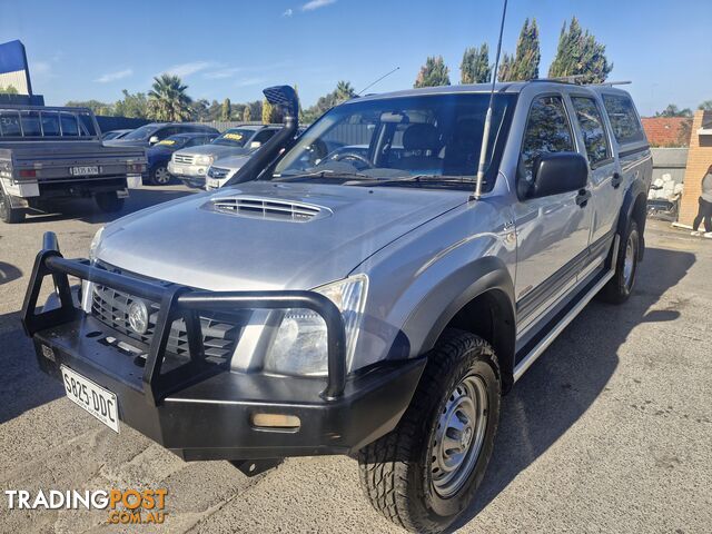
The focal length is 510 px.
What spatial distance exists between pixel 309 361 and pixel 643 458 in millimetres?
2014

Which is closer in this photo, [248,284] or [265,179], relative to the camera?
[248,284]

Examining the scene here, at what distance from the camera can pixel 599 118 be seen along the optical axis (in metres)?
4.11

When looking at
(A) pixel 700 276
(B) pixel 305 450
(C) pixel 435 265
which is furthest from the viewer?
(A) pixel 700 276

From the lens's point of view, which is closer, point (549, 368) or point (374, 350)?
point (374, 350)

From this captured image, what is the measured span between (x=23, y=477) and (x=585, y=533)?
2617mm

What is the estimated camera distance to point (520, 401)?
126 inches

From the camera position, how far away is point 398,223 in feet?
6.70

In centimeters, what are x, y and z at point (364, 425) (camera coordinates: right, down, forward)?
(3, 51, 162)

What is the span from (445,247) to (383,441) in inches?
30.7

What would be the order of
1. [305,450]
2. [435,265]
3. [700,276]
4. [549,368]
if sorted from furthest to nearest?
1. [700,276]
2. [549,368]
3. [435,265]
4. [305,450]

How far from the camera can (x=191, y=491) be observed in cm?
240

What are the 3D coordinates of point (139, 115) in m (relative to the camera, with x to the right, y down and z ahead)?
(-19.61, -13.77, 45.81)

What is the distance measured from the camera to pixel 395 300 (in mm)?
1752

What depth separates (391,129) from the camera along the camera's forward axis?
125 inches

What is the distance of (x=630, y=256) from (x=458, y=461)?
373 centimetres

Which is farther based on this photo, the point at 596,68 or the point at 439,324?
the point at 596,68

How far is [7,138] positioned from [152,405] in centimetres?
989

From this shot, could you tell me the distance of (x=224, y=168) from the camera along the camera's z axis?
8.82 metres

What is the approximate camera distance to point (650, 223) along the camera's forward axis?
10.4 metres

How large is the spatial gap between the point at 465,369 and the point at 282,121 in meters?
2.66

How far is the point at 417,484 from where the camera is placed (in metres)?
1.92

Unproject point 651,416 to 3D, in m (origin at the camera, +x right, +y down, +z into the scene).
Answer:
(1.77, 0.90, 3.03)
